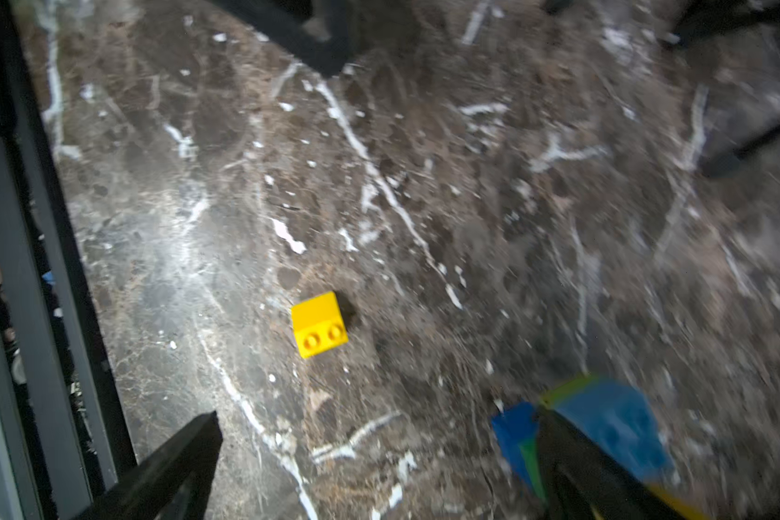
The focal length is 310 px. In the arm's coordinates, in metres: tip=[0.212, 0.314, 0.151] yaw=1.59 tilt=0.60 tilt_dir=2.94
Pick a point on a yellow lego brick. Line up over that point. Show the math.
Yellow lego brick: pixel (318, 325)
Going straight down, the gripper lands at: (345, 346)
Offset right in the picture: about -0.020 m
Offset up in the picture: about 0.016 m
Picture right, in the arm's axes = (cos(yaw), sin(yaw)) = (cos(1.59), sin(1.59)) = (-0.019, 1.000)
Picture up, in the arm's axes = (-sin(yaw), cos(yaw)) = (-1.000, -0.019)
Move = offset right * picture right + offset up * picture up = -0.020 * (-0.019, 1.000) + 0.016 * (-1.000, -0.019) = (-0.016, -0.020) m
Goal = tip + move = (0.212, 0.314) + (-0.016, -0.020) = (0.196, 0.294) m
Distance to move = sqrt((-0.016)^2 + (-0.020)^2) = 0.026 m
Lined up already (within 0.02 m)? 0.026 >= 0.02, so no
